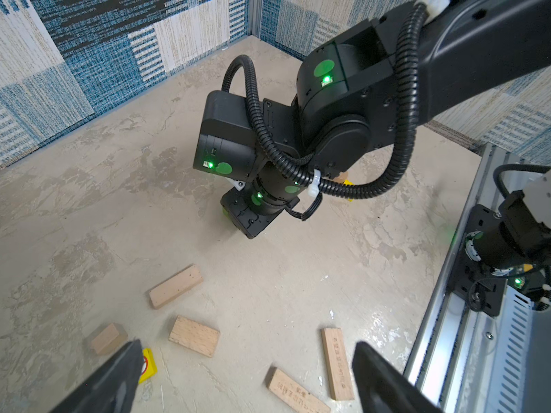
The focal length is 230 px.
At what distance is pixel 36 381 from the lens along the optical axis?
26.1 centimetres

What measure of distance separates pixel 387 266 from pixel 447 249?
12.6cm

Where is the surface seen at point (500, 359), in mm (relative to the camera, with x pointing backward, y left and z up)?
(-381, -316, -203)

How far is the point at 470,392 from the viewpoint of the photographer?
0.352 m

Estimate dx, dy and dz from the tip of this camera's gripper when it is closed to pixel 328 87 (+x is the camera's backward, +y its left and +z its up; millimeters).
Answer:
(-68, -48, 125)

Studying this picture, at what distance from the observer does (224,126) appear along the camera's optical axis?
181 mm

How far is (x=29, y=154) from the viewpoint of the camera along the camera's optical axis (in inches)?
16.02

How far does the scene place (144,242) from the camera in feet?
1.195

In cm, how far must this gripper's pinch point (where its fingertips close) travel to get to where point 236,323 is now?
26.9

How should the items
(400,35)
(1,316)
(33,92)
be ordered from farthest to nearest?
(33,92), (1,316), (400,35)

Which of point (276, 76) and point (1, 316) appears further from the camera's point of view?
point (276, 76)

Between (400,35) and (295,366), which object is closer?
(400,35)

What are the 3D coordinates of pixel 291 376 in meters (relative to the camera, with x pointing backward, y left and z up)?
(-0.320, -0.018, -0.211)

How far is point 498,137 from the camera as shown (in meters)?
0.611

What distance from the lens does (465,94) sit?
163mm

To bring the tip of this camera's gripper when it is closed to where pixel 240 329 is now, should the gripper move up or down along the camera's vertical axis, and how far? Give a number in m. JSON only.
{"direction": "down", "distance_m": 0.117}

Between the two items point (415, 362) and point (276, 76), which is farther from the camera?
point (276, 76)

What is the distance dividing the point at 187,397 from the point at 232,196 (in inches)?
9.57

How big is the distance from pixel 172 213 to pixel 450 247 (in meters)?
0.504

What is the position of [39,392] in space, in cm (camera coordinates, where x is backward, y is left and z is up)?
(-25.7, 28.9, -21.6)

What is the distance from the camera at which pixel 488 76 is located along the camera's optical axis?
0.156 meters

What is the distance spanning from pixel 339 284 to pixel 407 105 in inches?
11.89

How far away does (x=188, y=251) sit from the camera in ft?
1.218

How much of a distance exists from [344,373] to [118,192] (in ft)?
1.469

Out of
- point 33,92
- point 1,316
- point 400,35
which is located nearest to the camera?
point 400,35

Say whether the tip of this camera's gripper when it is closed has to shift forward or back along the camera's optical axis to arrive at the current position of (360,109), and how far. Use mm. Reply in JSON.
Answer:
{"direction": "forward", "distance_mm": 66}

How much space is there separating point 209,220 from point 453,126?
0.651 m
